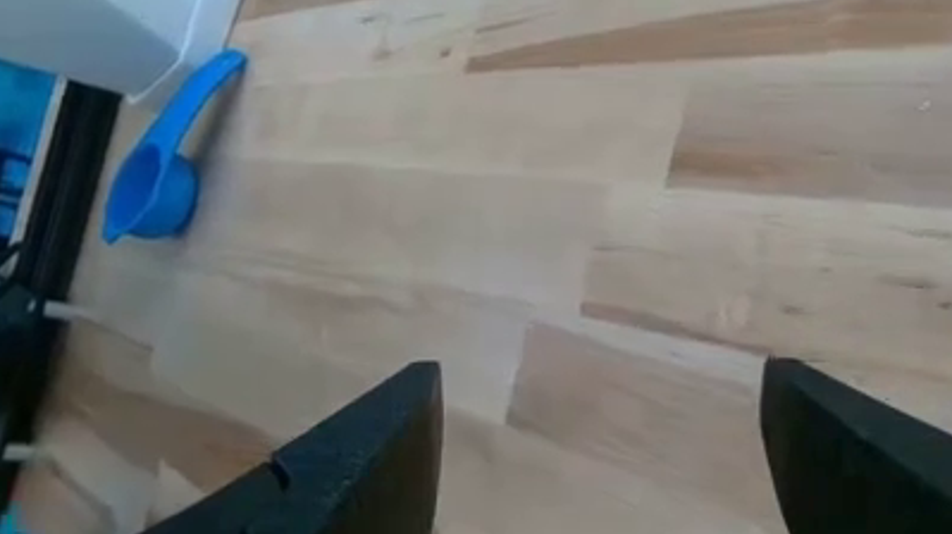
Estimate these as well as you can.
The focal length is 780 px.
Along the tool axis, the darker blue plastic measuring cup sits beyond the tool tip by 36 centimetres.
With respect to the gripper tips, the lateral displacement of the darker blue plastic measuring cup is 23 centimetres left.
